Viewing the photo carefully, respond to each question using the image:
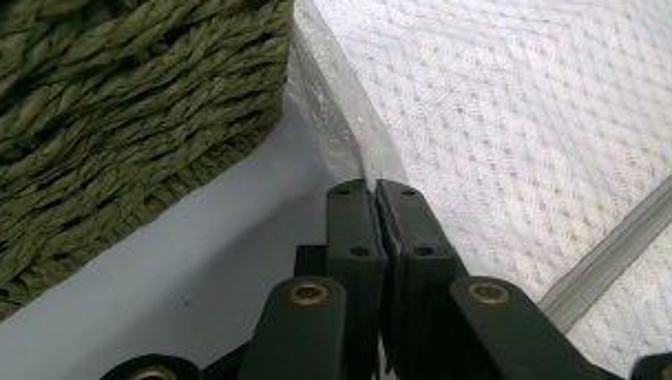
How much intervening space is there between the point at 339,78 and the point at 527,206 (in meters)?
0.073

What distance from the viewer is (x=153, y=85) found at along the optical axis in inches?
3.45

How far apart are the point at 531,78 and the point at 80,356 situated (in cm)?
15.9

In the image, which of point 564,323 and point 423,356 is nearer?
point 423,356

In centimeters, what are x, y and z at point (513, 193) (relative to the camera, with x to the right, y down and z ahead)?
(5.5, 0.1, 14.8)

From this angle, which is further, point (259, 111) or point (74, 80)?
point (259, 111)

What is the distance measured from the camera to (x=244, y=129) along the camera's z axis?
136mm

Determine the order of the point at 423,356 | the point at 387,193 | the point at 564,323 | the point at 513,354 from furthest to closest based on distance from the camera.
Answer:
the point at 564,323 → the point at 387,193 → the point at 423,356 → the point at 513,354

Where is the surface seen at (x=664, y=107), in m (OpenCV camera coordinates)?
(0.113, -0.028, 0.165)

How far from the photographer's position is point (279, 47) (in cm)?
10.8

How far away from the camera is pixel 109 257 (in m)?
0.130

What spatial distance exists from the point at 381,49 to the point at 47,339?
13.0cm

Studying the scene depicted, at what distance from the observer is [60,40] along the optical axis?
0.066 meters

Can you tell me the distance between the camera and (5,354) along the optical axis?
11.9cm

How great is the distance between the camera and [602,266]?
0.144 meters

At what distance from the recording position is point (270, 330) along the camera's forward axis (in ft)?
0.208

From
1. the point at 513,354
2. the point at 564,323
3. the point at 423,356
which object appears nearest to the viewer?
the point at 513,354

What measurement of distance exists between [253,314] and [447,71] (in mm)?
99

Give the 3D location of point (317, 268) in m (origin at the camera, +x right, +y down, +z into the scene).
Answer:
(-0.003, 0.014, 0.087)

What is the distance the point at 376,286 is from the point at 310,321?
1.7 cm

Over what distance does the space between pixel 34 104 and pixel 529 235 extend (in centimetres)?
12.9

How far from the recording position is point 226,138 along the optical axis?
13.4 cm

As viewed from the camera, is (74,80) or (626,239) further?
(626,239)
